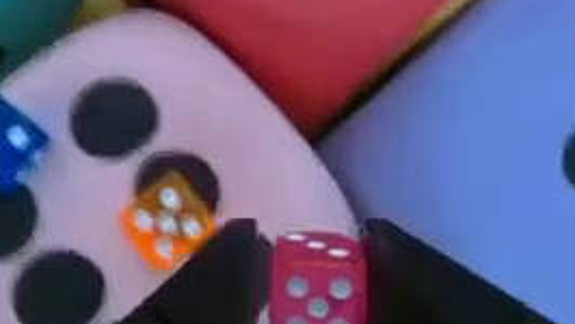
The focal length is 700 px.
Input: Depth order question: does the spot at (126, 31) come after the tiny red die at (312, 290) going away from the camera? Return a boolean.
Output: True
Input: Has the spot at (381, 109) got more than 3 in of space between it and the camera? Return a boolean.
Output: True
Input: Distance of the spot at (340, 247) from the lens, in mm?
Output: Roughly 102 mm.
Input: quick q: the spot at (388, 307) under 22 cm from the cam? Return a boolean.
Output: True
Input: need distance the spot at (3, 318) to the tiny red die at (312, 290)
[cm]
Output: Roughly 6.7 cm.
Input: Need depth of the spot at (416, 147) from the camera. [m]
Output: Roughly 0.152 m.
